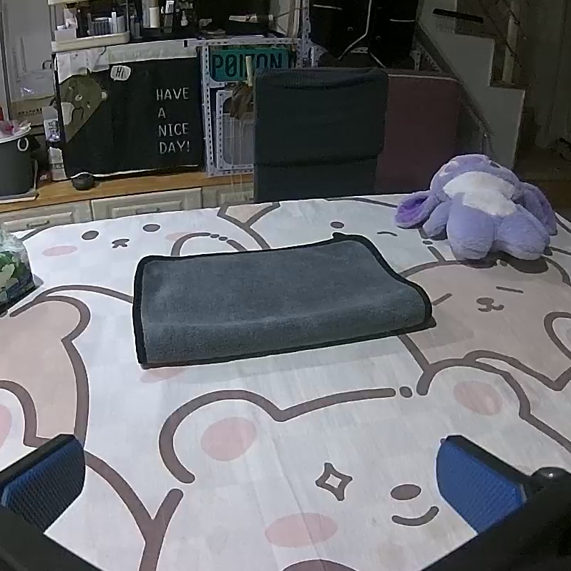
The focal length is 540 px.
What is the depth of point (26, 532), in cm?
7.2
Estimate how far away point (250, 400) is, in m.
0.46
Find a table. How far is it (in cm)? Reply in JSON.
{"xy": [262, 416], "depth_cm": 44.6}
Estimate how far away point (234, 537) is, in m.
0.35
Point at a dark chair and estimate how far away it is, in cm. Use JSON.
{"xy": [320, 134], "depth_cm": 137.4}
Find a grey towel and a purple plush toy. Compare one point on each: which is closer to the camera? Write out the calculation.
Grey towel: at (273, 298), depth ≈ 57.2 cm
Purple plush toy: at (484, 209), depth ≈ 65.3 cm
Compare the depths: 57.2 < 65.3
Closer: grey towel
